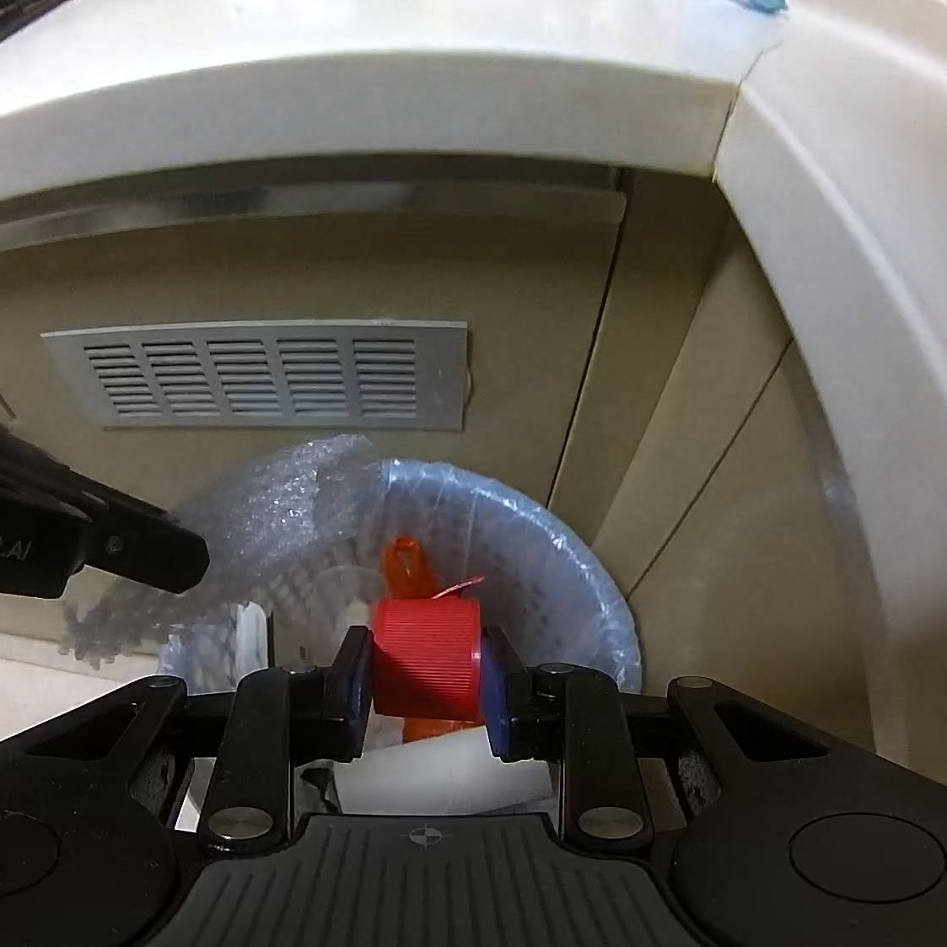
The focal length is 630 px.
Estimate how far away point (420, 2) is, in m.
0.19
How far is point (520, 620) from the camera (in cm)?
38.0
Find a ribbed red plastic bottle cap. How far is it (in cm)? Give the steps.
Position in the image: (427, 642)
Edge pixels: (424, 716), (428, 598)
Apparent size = sqrt((428 - 424)^2 + (716 - 598)^2) = 118 px
Real size: about 2.8 cm
Depth = focal length * real size / apparent size = 630 * 2.8 / 118 = 14.9 cm
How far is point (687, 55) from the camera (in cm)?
16.2
